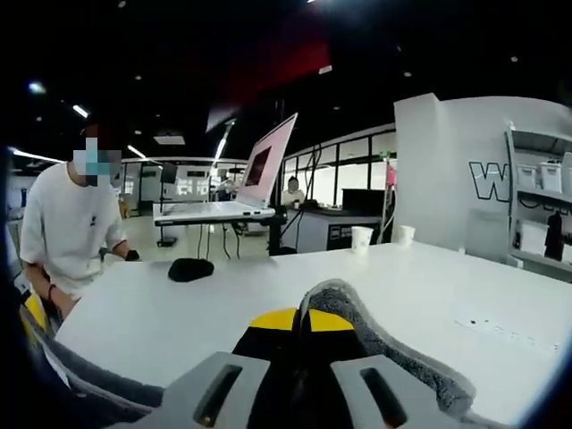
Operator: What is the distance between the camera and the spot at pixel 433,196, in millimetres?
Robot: 1850 mm
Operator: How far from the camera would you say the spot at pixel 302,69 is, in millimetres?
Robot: 306 mm
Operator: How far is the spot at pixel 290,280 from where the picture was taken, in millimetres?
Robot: 375 mm
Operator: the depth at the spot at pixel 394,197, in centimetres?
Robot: 226.2 cm
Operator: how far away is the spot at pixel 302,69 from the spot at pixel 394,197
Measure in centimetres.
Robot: 235.3 cm
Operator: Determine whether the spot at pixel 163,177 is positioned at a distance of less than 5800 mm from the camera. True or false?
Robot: true
